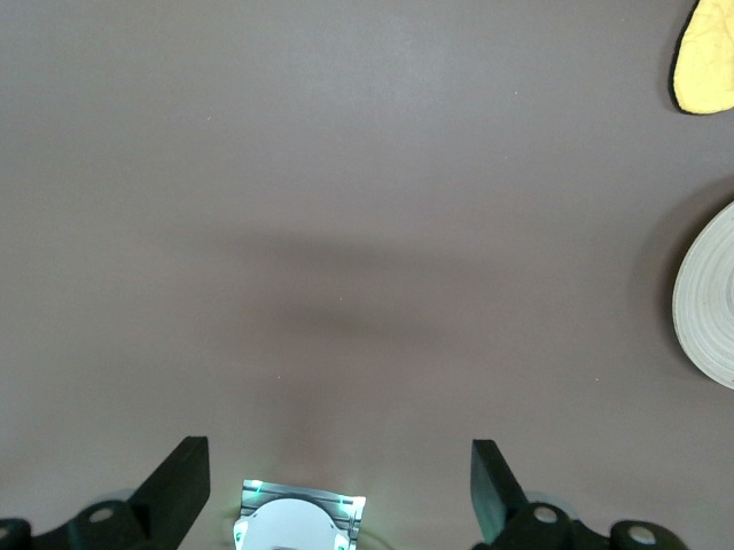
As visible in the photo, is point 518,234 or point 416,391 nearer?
point 518,234

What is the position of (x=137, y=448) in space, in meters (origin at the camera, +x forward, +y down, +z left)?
(0.686, 0.263, 0.363)

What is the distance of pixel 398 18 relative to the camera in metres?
0.503

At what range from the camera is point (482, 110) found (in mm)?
531

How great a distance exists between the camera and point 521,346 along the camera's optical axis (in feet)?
2.046

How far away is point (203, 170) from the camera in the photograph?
557mm

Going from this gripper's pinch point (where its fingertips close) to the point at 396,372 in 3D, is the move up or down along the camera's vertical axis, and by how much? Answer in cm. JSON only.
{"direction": "down", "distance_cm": 7.1}

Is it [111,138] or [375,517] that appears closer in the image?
[111,138]

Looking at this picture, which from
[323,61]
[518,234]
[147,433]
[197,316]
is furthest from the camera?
[147,433]

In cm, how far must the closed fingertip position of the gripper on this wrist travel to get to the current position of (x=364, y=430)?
53.0

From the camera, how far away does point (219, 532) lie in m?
0.734

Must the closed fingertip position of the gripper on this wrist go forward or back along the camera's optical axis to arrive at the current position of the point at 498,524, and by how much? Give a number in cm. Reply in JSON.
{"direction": "back", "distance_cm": 4.7}

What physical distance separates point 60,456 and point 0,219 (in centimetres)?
37.5

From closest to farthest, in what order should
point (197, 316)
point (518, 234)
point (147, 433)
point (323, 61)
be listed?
1. point (323, 61)
2. point (518, 234)
3. point (197, 316)
4. point (147, 433)

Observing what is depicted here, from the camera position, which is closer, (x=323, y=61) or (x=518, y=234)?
(x=323, y=61)

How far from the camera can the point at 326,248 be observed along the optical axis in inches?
22.95

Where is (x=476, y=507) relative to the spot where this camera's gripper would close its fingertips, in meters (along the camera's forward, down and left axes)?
(-0.023, 0.011, -0.044)

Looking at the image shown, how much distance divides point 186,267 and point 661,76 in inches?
24.96

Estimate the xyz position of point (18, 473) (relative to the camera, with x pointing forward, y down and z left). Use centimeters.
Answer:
(70.3, 30.9, 56.0)

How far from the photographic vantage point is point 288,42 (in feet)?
1.681

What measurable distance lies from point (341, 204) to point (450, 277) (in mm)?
173

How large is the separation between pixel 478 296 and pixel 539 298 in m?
0.083

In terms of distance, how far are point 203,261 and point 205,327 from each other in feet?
0.312

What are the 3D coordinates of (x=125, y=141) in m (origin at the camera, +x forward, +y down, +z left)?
(0.549, -0.173, 0.305)

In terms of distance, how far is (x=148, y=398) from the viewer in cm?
65.8

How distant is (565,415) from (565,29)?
51.6cm

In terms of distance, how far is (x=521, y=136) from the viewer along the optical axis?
0.540 m
